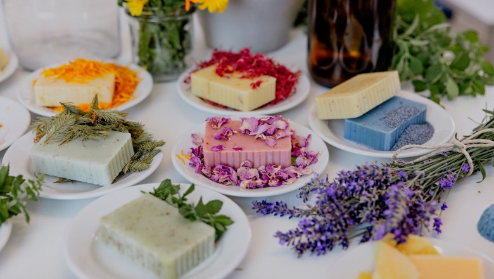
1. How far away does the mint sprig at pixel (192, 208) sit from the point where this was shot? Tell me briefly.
About 70.7 cm from the camera.
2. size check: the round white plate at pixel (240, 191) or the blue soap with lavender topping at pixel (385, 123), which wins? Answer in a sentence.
I think the round white plate.
